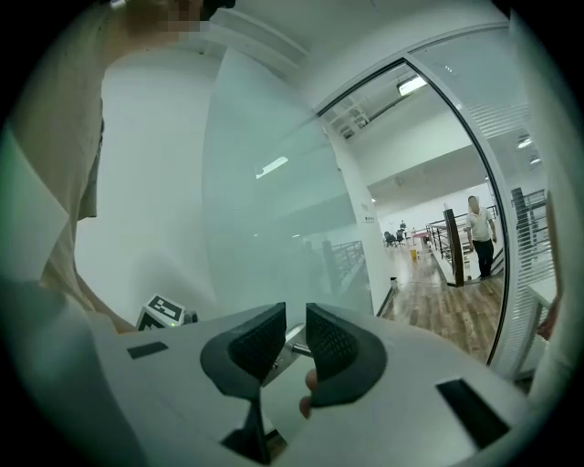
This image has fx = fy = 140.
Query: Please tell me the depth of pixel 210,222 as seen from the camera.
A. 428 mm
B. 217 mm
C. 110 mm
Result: B
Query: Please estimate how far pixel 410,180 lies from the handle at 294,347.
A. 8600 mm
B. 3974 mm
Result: B
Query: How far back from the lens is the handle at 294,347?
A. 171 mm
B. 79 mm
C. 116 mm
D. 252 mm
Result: D
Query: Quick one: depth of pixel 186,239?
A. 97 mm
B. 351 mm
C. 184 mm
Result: C
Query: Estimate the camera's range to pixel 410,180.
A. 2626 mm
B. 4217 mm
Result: A
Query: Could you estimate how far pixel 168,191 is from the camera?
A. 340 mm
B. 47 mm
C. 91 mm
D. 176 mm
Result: D
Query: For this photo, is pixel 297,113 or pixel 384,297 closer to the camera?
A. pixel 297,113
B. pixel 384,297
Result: A
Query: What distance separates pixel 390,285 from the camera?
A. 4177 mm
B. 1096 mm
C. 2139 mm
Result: C
